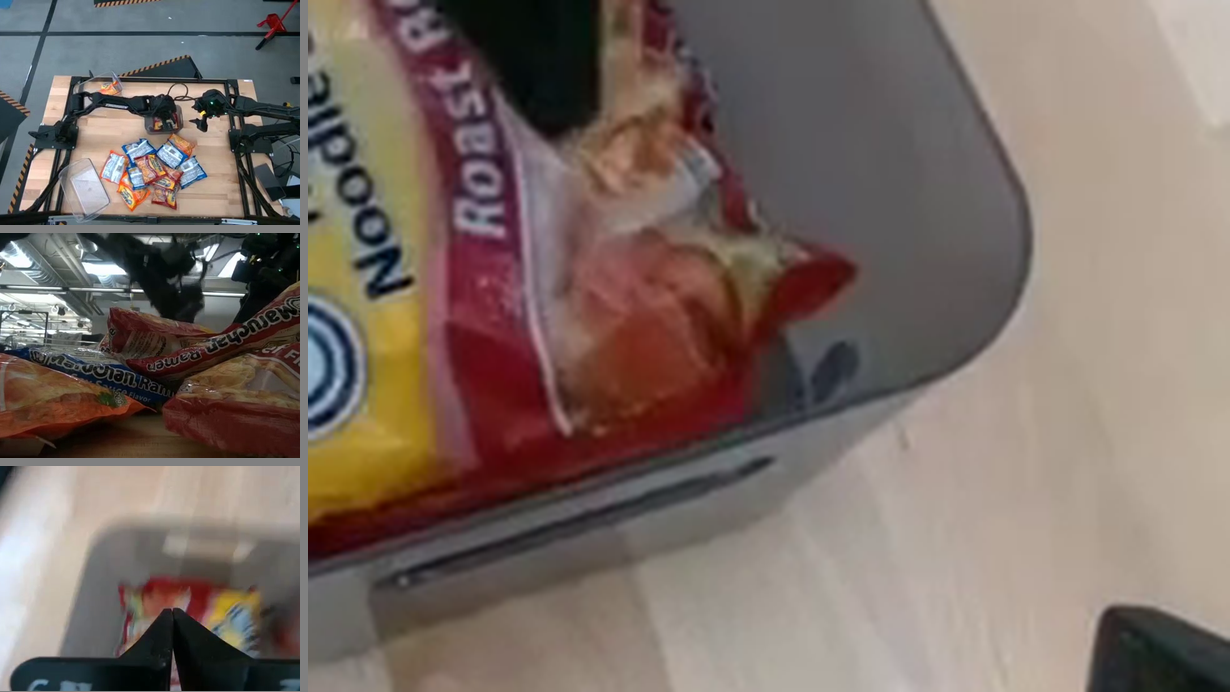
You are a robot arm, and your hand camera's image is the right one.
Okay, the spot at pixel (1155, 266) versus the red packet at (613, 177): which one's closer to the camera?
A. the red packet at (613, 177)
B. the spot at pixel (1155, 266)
A. the red packet at (613, 177)
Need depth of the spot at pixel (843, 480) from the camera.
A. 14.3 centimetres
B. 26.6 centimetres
B. 26.6 centimetres
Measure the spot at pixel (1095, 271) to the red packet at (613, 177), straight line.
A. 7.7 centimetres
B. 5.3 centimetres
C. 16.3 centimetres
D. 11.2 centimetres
D. 11.2 centimetres
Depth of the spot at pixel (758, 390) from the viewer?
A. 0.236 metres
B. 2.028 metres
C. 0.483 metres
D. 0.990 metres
A. 0.236 metres
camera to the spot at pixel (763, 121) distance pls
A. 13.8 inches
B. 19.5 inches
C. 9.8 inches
C. 9.8 inches
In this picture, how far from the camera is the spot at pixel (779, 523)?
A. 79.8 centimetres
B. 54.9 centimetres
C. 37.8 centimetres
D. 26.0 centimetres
D. 26.0 centimetres
